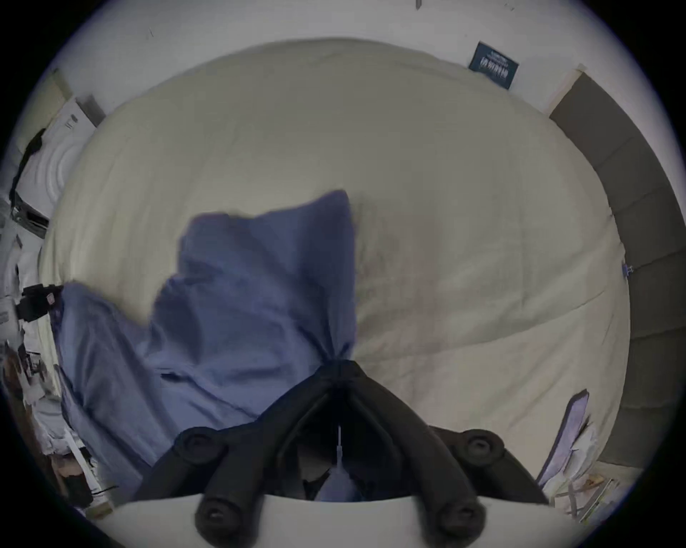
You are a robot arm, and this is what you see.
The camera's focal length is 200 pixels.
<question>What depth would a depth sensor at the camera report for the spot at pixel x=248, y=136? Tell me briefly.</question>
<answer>About 0.176 m from the camera.</answer>
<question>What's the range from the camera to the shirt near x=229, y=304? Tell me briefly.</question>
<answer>It's roughly 0.193 m from the lens.</answer>
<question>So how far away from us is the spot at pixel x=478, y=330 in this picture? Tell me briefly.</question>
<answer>I'd estimate 0.138 m.</answer>
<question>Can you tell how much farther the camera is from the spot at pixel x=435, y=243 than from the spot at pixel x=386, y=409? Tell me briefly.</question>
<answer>About 0.089 m further away.</answer>
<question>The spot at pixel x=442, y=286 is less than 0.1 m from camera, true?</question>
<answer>no</answer>
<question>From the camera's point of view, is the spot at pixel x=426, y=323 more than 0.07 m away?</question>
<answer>yes</answer>
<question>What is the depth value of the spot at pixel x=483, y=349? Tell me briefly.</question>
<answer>Its depth is about 0.134 m.</answer>
